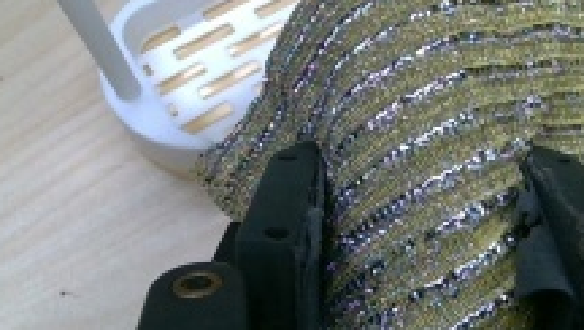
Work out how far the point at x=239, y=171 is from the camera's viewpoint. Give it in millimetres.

144

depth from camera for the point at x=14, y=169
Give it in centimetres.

21

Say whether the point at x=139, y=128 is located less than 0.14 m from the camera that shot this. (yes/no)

No.

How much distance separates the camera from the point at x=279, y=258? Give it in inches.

3

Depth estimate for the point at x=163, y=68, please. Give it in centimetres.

20

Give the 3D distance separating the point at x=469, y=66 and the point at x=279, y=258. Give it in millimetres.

45

